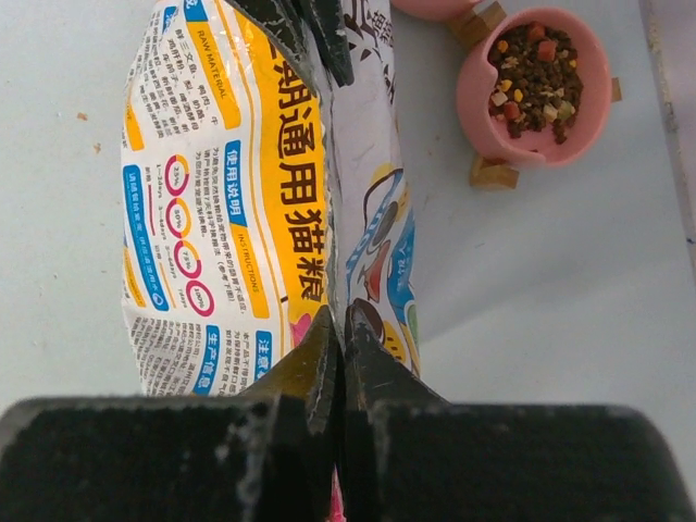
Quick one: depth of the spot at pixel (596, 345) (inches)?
Around 19.1in.
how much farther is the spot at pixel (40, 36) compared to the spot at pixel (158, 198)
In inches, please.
4.6in.
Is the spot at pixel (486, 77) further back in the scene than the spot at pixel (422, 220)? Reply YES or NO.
NO
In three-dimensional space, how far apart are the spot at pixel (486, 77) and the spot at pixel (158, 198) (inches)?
About 10.2in.
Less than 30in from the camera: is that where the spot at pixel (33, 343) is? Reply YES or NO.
YES
